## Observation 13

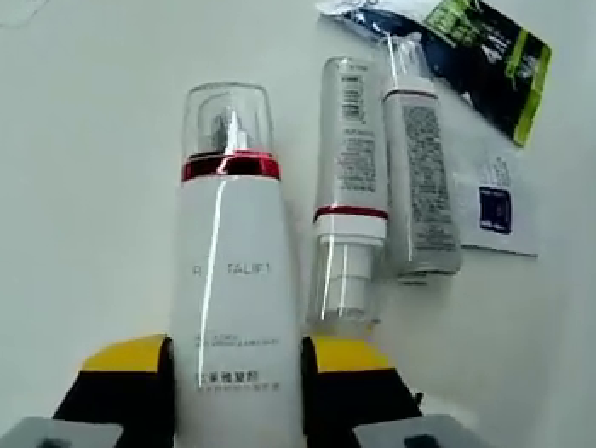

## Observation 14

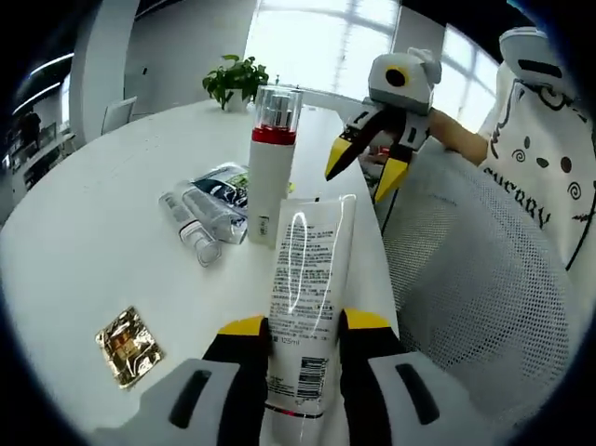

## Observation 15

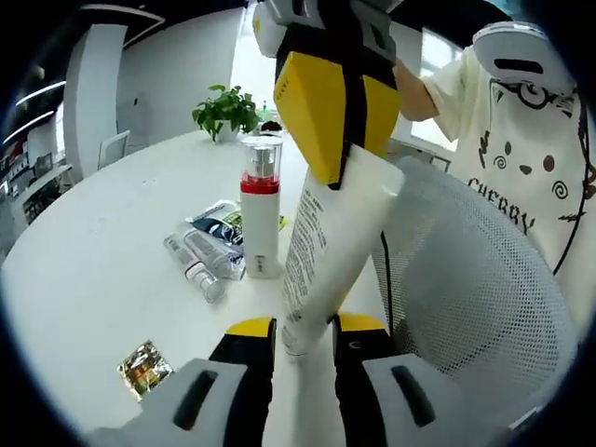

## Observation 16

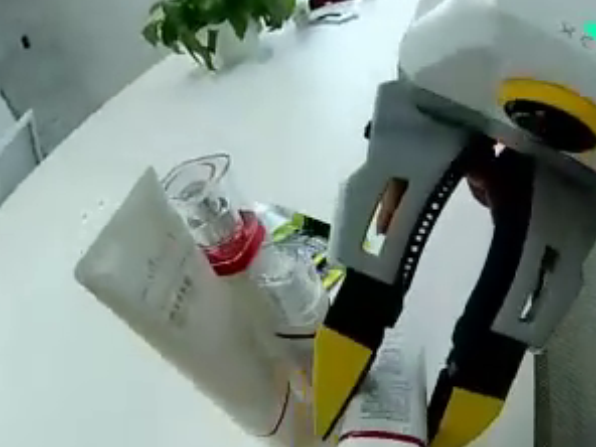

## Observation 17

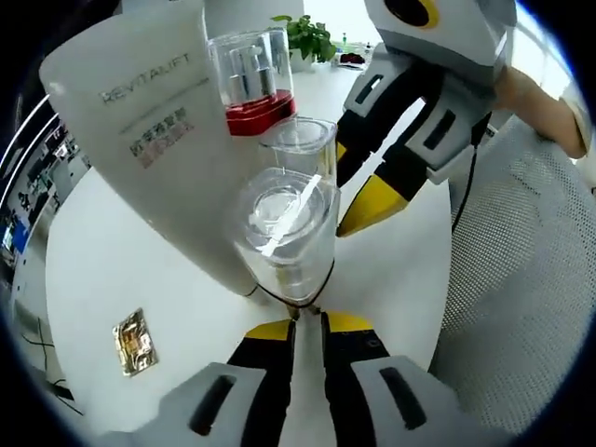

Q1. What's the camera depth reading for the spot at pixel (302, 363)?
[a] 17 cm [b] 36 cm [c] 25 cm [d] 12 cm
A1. d

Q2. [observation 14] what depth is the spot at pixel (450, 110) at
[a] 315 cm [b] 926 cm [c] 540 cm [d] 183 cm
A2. d

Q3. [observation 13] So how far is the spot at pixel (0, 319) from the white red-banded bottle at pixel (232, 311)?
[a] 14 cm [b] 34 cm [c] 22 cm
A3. a

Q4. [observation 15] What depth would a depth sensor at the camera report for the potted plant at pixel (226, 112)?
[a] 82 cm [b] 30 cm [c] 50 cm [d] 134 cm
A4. a

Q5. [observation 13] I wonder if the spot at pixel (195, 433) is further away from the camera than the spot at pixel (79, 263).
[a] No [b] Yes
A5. a

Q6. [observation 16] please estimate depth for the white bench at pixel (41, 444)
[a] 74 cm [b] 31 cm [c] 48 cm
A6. b

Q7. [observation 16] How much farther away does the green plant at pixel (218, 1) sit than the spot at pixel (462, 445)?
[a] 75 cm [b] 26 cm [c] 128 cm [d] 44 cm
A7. a

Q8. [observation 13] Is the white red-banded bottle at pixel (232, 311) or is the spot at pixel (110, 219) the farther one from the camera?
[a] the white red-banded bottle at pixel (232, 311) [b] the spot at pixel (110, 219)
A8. b

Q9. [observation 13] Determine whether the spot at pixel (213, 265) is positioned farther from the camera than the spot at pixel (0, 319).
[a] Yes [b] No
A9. b

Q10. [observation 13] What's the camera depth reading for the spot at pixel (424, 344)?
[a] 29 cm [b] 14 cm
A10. b

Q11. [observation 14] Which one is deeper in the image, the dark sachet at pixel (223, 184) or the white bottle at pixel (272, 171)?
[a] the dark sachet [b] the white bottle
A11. a

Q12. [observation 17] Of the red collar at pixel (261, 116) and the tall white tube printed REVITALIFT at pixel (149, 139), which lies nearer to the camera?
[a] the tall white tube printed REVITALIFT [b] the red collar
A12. a

